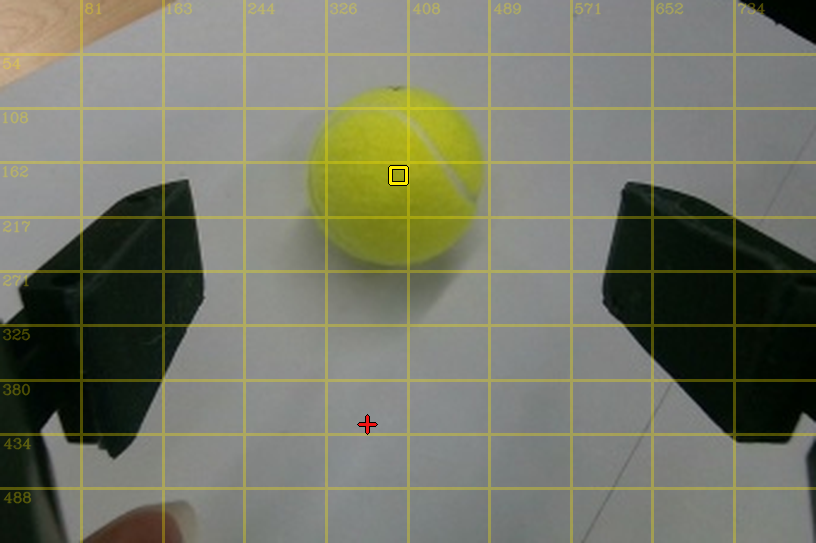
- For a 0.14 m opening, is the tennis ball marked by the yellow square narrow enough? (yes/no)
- Yes.
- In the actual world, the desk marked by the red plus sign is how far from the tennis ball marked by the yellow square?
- 0.088 m.
